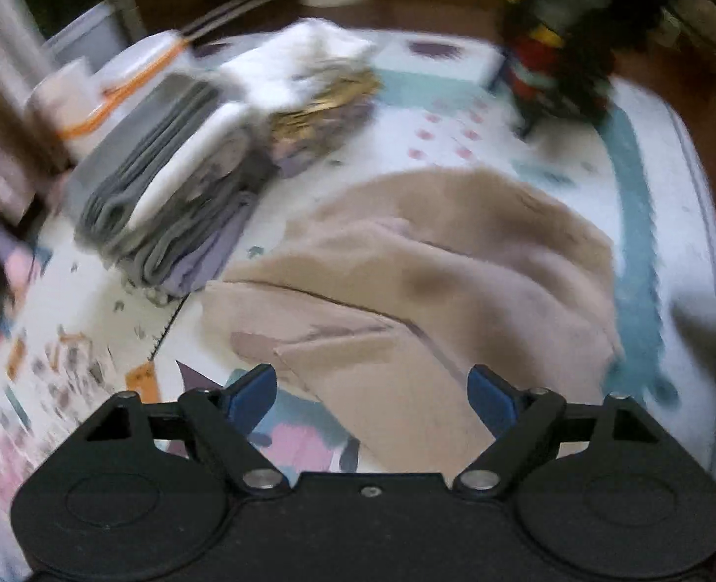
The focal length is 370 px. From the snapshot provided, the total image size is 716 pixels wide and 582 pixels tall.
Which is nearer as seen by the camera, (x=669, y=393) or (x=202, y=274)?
(x=669, y=393)

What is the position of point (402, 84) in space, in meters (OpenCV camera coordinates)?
(0.084, -0.402, 0.631)

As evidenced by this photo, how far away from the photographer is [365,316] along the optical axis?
39.5cm

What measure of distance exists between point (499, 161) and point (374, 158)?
19.3 cm

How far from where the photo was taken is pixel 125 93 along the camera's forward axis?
1.952 ft

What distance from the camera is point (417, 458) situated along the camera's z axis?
0.325m

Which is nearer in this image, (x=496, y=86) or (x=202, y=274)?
(x=202, y=274)

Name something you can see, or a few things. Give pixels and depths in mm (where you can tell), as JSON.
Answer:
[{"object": "patterned play mat", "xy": [468, 131], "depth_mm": 543}, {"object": "beige garment", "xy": [419, 274]}, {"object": "orange band", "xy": [123, 87]}]

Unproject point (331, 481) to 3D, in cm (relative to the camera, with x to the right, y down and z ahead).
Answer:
(-0.5, 3.6, 6.3)

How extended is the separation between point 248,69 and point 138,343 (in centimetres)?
40.4

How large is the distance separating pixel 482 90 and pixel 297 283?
52.2 cm

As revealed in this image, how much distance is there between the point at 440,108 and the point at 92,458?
665 millimetres

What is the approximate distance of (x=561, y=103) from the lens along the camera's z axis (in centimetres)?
52.1

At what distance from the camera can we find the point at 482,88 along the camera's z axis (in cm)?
60.5

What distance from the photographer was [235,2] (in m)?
1.075

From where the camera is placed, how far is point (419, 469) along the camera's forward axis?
319mm

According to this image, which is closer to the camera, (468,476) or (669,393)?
(468,476)

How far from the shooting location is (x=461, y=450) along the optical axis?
12.69 inches
